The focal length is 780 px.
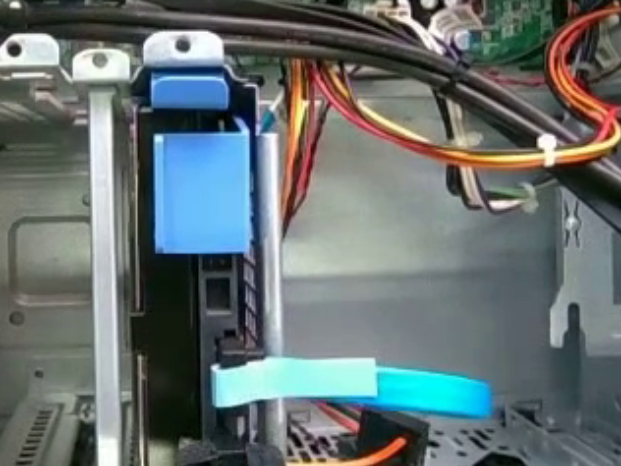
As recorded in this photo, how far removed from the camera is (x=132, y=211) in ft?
0.556

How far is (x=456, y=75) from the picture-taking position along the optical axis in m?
0.259

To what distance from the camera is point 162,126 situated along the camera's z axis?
16.6 centimetres

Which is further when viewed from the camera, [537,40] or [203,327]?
[537,40]

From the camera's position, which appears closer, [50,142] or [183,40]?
[183,40]

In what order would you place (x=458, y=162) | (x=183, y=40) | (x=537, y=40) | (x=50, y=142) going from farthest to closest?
(x=537, y=40), (x=50, y=142), (x=458, y=162), (x=183, y=40)

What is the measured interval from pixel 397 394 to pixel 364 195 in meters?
0.172

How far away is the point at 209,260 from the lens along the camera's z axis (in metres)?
0.173

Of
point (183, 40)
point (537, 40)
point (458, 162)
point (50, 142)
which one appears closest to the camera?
point (183, 40)

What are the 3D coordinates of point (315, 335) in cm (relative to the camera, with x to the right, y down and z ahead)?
(0.1, 4.3, 33.6)

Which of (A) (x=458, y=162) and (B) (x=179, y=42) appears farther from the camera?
(A) (x=458, y=162)

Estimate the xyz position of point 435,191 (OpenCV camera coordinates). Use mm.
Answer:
(52, -18, 344)

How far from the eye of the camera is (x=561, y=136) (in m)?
0.254

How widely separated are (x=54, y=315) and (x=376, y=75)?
16.6cm

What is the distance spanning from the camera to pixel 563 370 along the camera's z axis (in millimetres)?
360

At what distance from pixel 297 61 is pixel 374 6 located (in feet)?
0.184

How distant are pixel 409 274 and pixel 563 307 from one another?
69 millimetres

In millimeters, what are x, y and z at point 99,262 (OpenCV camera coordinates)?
(-46, 7, 167)

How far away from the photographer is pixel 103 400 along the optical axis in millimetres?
169

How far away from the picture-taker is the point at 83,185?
12.11 inches

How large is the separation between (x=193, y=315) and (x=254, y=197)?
0.098 feet

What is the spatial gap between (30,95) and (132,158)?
0.162 feet

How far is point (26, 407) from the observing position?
0.294 m
